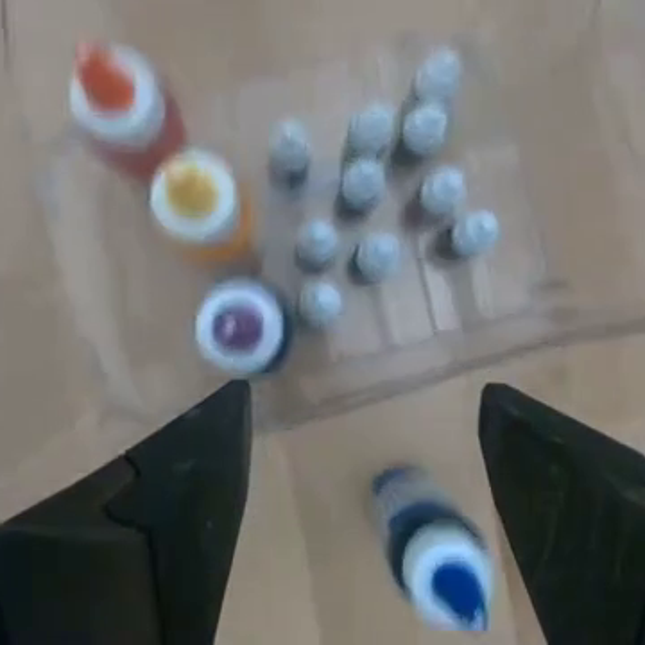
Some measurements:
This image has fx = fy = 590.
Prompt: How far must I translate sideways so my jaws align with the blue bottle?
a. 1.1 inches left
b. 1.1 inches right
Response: b

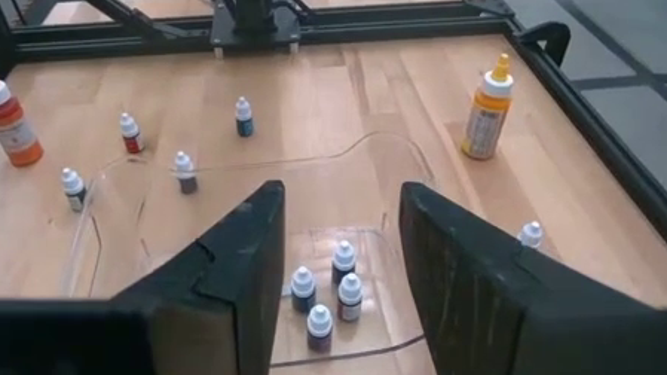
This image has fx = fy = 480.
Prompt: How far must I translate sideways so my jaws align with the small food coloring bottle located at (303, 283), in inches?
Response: 0.2 inches left.

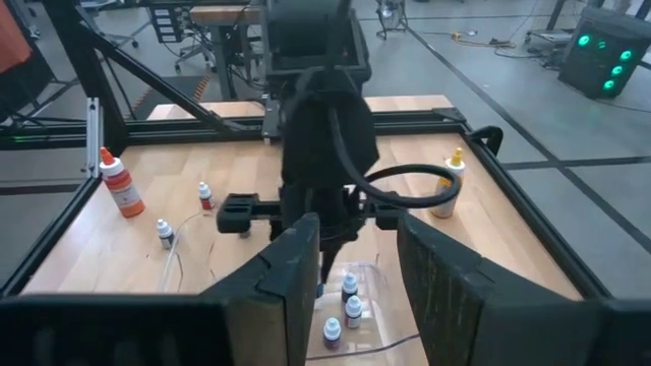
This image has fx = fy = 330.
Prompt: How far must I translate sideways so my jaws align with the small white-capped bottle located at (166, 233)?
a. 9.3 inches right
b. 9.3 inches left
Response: b

